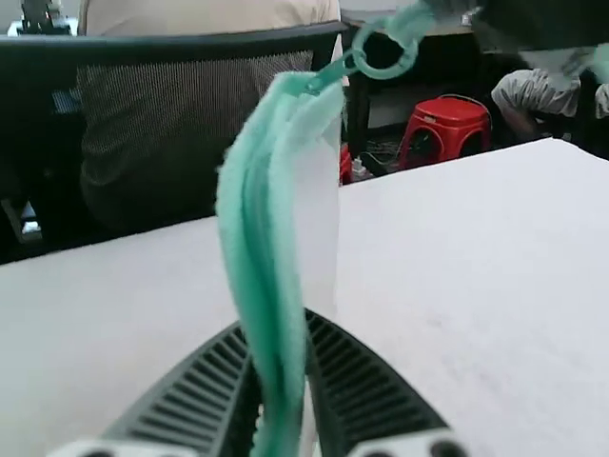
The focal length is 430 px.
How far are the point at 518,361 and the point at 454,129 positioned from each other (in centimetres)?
160.8

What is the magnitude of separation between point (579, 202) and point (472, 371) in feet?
1.100

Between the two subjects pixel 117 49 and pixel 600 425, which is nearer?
pixel 600 425

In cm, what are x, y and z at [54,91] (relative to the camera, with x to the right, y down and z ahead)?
(-29.5, -16.2, 50.8)

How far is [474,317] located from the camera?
14.38 inches

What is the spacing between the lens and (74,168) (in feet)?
2.040

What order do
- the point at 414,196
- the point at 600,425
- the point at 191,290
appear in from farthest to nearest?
the point at 414,196 > the point at 191,290 > the point at 600,425

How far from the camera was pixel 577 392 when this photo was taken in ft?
0.986

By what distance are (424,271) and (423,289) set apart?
0.028 m

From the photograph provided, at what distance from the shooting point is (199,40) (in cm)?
48.5

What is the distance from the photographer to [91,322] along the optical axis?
1.199 ft

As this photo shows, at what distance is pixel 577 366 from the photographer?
0.320 metres

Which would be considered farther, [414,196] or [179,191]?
[179,191]

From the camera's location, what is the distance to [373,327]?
0.356 metres

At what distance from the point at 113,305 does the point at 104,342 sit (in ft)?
0.142

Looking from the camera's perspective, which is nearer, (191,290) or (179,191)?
(191,290)

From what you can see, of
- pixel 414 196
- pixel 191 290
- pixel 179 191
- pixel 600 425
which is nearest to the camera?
pixel 600 425

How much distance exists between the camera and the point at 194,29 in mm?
684

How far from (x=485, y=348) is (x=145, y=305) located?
0.287 meters

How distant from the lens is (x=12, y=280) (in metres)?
0.409

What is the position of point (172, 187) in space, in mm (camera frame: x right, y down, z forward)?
(-211, -68, 684)

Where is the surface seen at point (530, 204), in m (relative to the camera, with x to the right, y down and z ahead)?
(0.276, -0.031, 0.529)

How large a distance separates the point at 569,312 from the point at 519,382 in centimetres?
10.1
